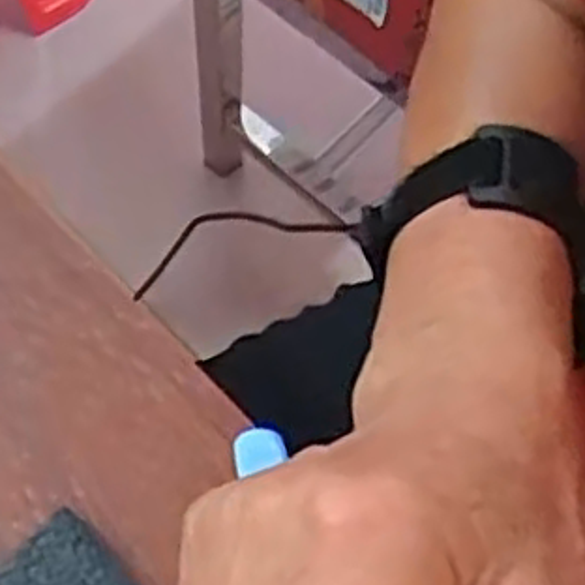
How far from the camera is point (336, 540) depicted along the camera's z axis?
0.209 meters

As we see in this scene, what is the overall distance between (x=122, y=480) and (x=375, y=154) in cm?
58.5

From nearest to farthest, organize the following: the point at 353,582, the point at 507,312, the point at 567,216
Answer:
the point at 353,582 → the point at 507,312 → the point at 567,216

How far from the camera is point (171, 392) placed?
0.336 metres

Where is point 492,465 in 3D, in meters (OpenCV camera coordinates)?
(0.039, 0.034, 0.235)

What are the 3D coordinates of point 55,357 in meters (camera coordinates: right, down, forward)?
(-0.074, 0.020, 0.340)

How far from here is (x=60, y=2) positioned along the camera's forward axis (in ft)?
3.202

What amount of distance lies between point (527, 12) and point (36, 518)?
0.219 m

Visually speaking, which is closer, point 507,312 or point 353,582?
point 353,582

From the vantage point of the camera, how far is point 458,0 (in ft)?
1.250

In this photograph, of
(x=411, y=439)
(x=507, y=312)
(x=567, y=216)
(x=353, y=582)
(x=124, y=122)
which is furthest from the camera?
(x=124, y=122)

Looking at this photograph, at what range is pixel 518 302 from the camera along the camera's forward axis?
288 mm

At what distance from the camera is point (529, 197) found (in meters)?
0.316

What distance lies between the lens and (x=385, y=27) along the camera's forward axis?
1.962ft

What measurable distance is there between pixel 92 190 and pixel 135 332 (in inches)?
25.72

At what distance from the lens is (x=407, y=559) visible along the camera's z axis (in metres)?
0.208

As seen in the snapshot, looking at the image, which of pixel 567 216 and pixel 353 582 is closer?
pixel 353 582

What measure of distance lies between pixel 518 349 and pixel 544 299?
22mm

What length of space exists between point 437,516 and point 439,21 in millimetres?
219

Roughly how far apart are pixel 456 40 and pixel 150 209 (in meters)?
0.657

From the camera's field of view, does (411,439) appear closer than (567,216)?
Yes

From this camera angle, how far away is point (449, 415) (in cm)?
25.3

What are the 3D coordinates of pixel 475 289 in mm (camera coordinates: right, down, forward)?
(46, -2, 292)
